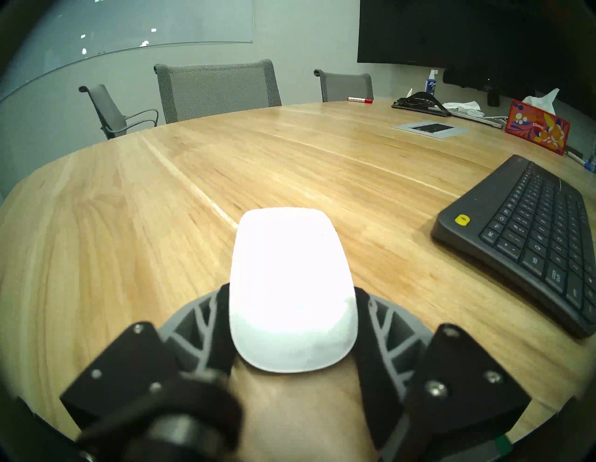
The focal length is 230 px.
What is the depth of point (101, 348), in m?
0.091
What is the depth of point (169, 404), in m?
0.047
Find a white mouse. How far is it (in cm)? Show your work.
Pixel: (292, 297)
Edges: (229, 293), (353, 286)
Size in the image = sqrt((353 - 229)^2 + (293 - 286)^2) = 124 px
Actual size: about 5.9 cm
Distance from the camera = focal length * actual size / size in the image = 230 * 5.9 / 124 = 10.9 cm
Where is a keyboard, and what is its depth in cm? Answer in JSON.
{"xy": [506, 228], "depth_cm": 13.6}
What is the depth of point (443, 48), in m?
0.939
